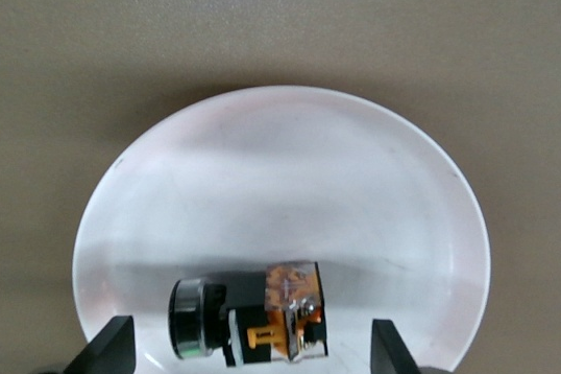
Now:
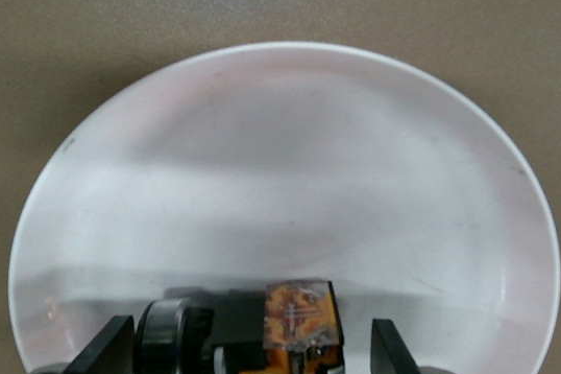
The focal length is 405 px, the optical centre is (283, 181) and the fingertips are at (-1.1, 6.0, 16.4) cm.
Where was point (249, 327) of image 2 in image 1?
[254, 295]
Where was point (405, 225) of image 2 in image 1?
[373, 217]
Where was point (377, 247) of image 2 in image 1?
[352, 233]
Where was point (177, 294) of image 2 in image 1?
[198, 273]
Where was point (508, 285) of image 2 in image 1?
[455, 263]
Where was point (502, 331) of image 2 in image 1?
[452, 298]
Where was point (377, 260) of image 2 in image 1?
[353, 244]
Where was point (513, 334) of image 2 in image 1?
[460, 300]
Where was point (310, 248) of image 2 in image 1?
[299, 235]
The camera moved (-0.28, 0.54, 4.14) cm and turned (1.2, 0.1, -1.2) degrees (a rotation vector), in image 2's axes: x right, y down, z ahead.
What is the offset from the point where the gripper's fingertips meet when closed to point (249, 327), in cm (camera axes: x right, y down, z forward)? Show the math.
In image 1: (254, 295)
Lens distortion: small
Without the rotation = (254, 295) rotated by (-1.2, -0.1, 1.2) degrees = (251, 304)
Shift in y = 304 − 327 = -23 px
Pixels from centre = 304 − 181 = 123 px
Depth = (focal length × move down − pixels from centre × move ahead) / shift = (405 × 0.54 − 123 × 4.14) / (-23) = (218.7 − 509.22) / (-23) = -290.52 / (-23) = 12.6 cm
Right of the camera = (x − centre x) × depth / focal length = (249 − 283) × 12.6 / 405 = -1.1 cm
Down from the camera = (y − centre y) × depth / focal length = (327 − 181) × 12.6 / 405 = 4.5 cm
From the fingertips = (right, down, depth) − fingertips = (-1.1, 4.5, 12.6) − (-1.1, 6.0, 16.4) = (0.0, -1.5, -3.8) cm
Between the fingers? no
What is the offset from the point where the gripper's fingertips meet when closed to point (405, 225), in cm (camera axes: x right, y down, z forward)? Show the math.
In image 1: (373, 217)
Lens distortion: small
Without the rotation = (373, 217) rotated by (-1.2, -0.1, 1.2) degrees = (372, 227)
Shift in x = 372 − 405 = -33 px
Pixels from centre = 372 − 283 = 89 px
Depth = (focal length × move right − pixels from centre × move ahead) / shift = (405 × (-0.28) − 89 × 4.14) / (-33) = (-113.4 − 368.46) / (-33) = -481.86 / (-33) = 14.6 cm
Right of the camera = (x − centre x) × depth / focal length = (405 − 283) × 14.6 / 405 = 4.4 cm
Down from the camera = (y − centre y) × depth / focal length = (225 − 181) × 14.6 / 405 = 1.6 cm
From the fingertips = (right, down, depth) − fingertips = (4.4, 1.6, 14.6) − (-1.1, 6.0, 16.4) = (5.5, -4.4, -1.8) cm
Between the fingers? no
